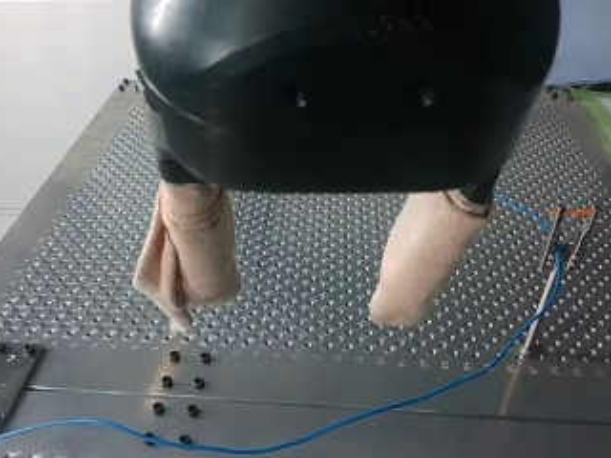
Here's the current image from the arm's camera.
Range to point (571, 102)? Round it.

~40 in

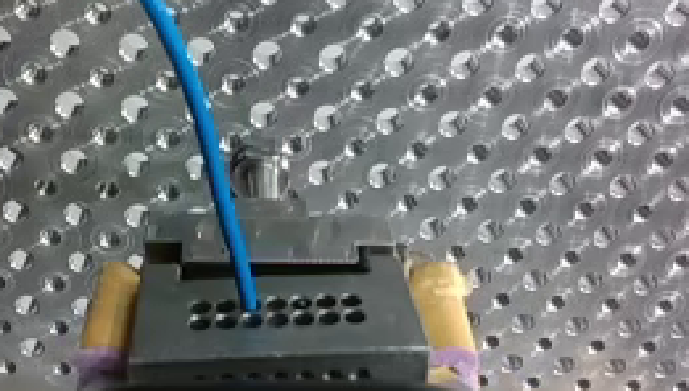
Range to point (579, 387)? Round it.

~13 in

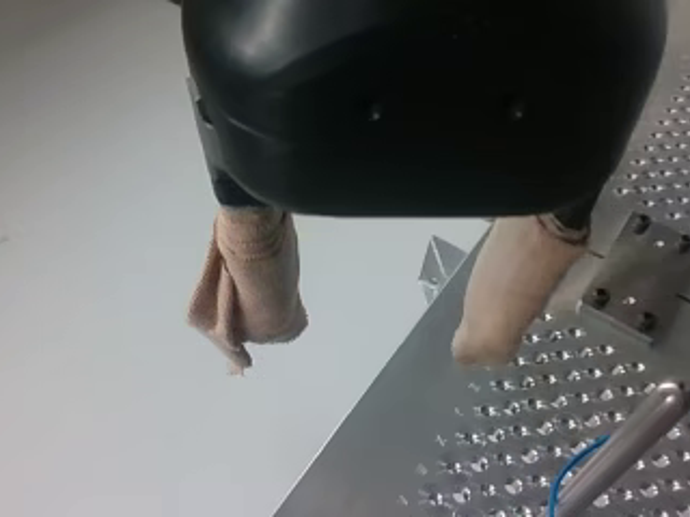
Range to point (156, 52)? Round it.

~63 in

